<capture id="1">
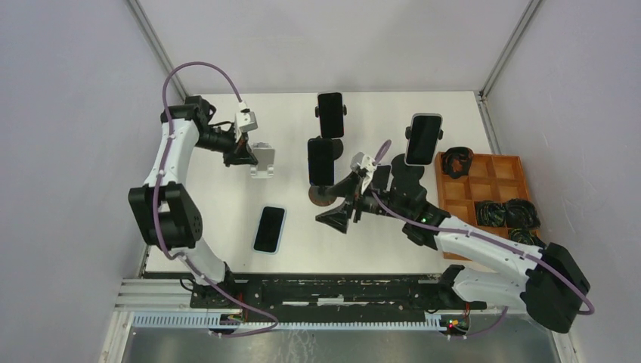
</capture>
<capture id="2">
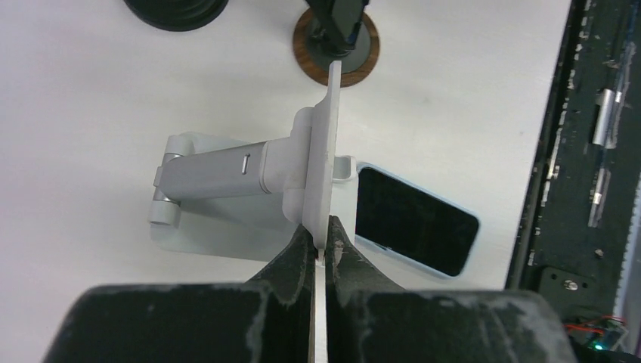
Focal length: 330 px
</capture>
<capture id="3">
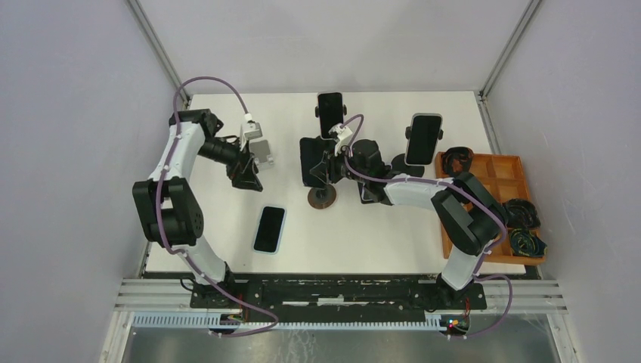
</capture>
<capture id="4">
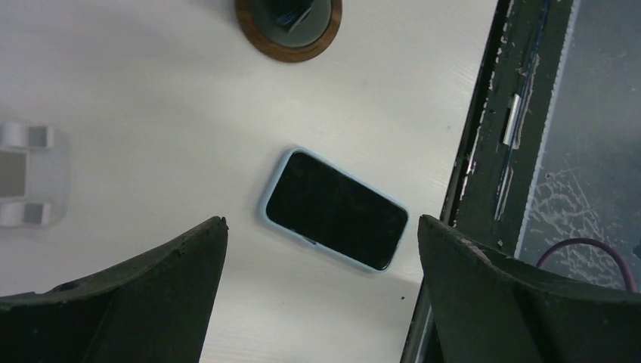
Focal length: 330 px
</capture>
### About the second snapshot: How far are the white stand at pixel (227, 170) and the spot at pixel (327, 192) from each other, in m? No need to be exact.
0.05

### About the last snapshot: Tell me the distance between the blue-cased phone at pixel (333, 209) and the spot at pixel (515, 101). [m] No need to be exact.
0.30

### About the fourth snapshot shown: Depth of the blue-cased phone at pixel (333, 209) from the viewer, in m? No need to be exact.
0.31

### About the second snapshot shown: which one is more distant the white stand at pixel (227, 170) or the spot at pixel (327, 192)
white stand at pixel (227, 170)

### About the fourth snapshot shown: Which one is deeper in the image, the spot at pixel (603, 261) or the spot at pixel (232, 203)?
spot at pixel (603, 261)

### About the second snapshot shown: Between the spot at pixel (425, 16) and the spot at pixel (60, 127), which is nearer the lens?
spot at pixel (60, 127)

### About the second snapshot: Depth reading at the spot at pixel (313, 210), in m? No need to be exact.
0.12

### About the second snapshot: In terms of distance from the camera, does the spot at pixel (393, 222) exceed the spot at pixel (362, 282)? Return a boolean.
true

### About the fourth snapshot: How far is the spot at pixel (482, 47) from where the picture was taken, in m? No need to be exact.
0.40

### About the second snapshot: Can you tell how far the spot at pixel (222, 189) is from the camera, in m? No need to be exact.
0.14

